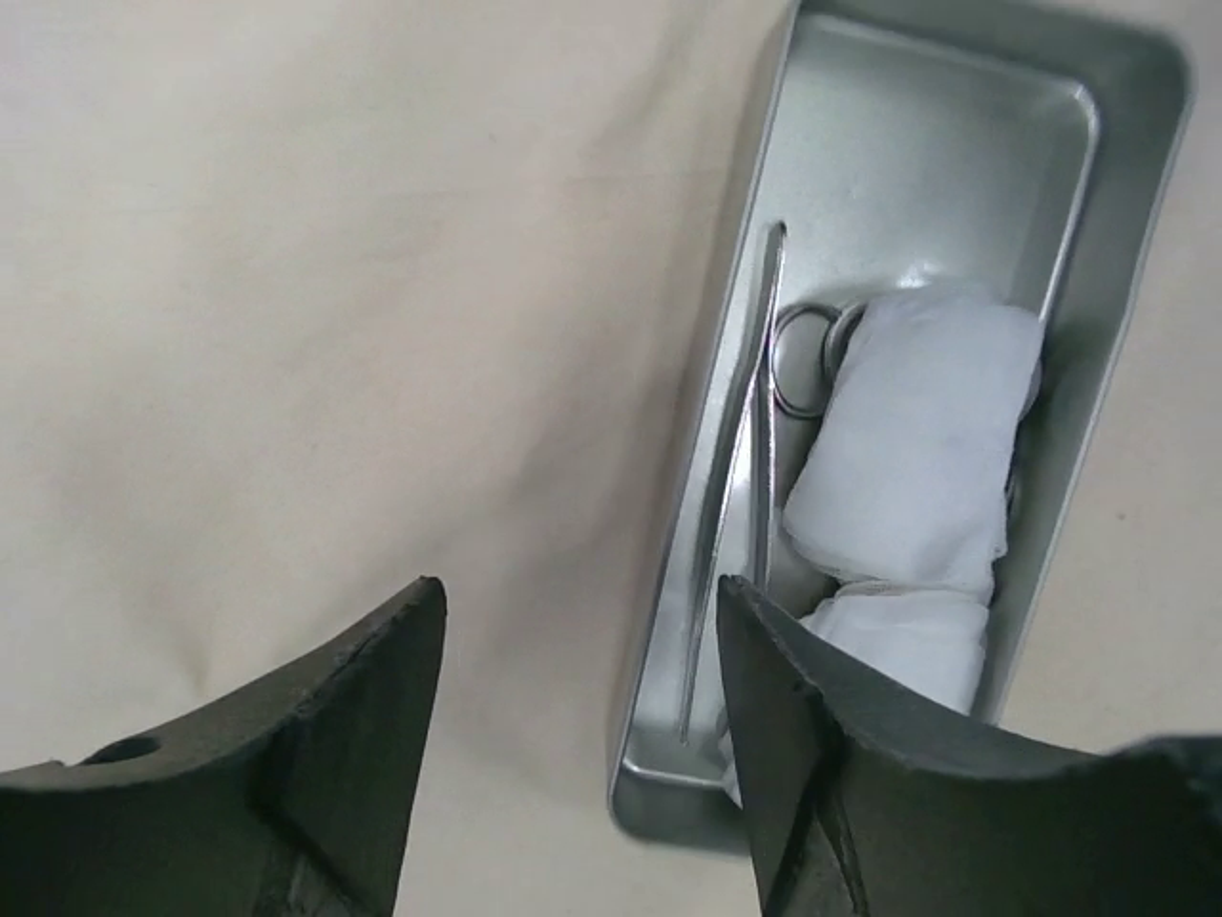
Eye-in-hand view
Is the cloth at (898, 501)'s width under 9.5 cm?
yes

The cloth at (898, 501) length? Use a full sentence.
The object referred to as the cloth at (898, 501) is roughly 7.2 cm long.

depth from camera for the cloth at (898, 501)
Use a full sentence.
The depth of the cloth at (898, 501) is 17.3 cm.

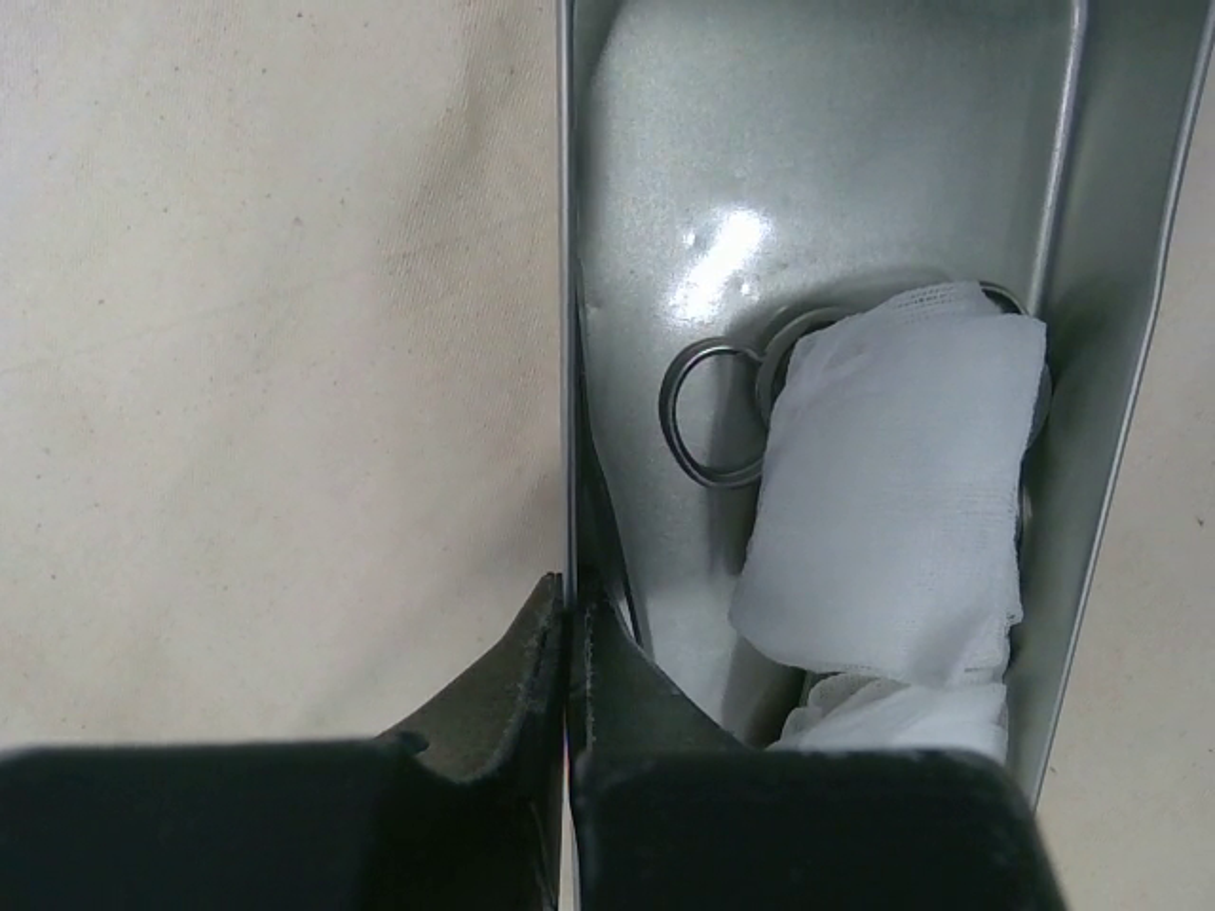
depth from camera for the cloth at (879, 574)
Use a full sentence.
The depth of the cloth at (879, 574) is 13.0 cm.

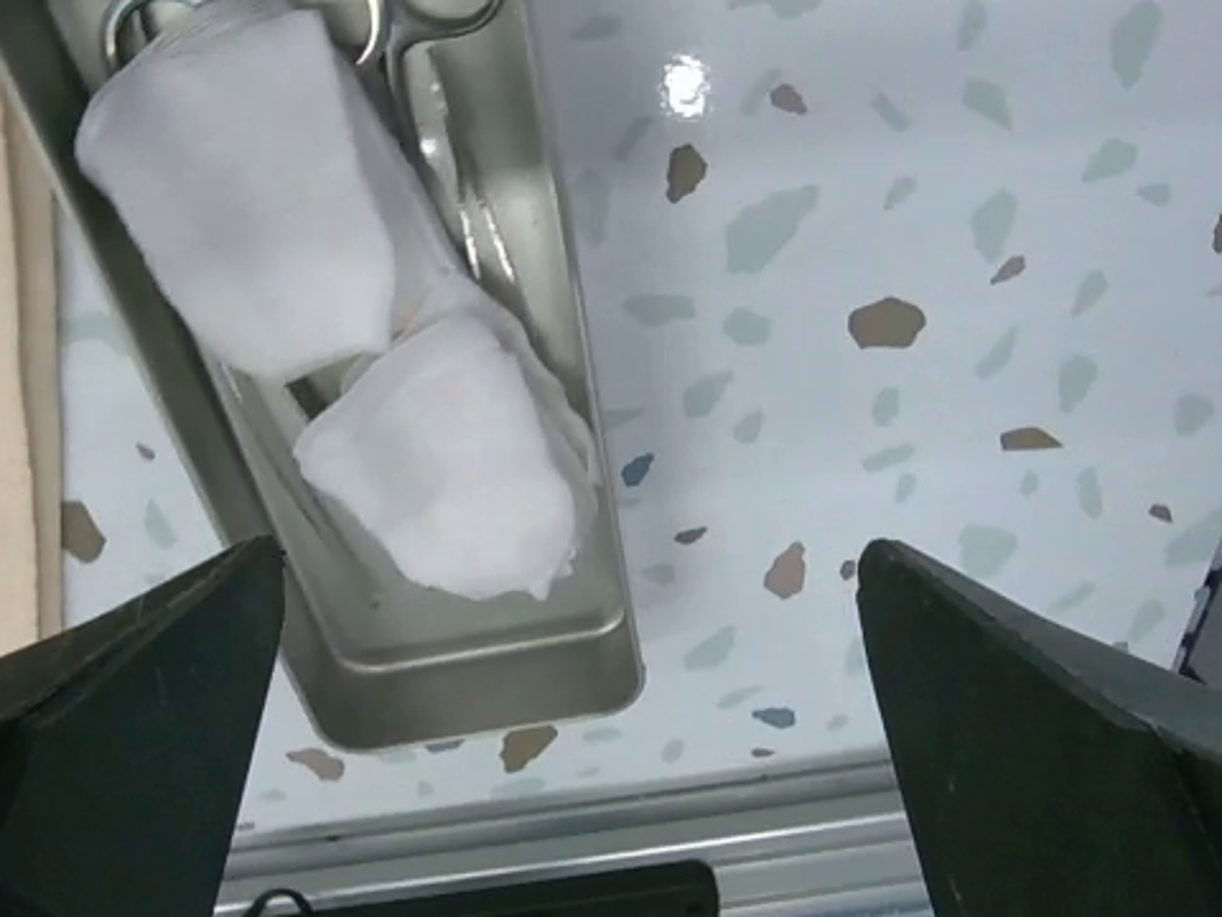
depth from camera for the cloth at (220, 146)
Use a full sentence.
The depth of the cloth at (220, 146) is 17.6 cm.

